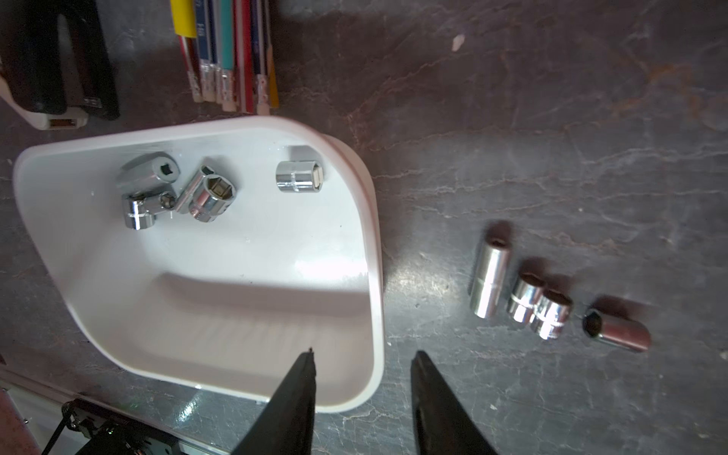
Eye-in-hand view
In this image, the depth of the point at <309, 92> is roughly 16.4 cm.
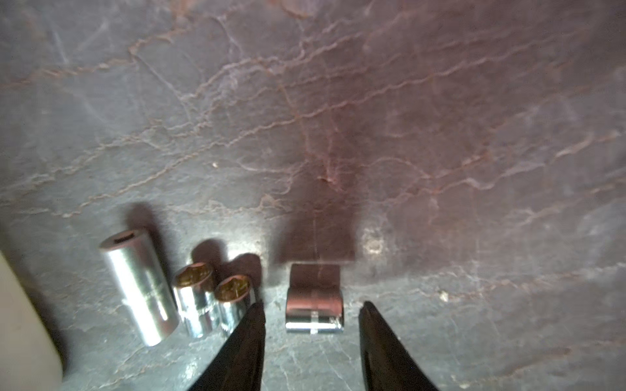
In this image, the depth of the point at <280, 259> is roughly 10.3 cm.
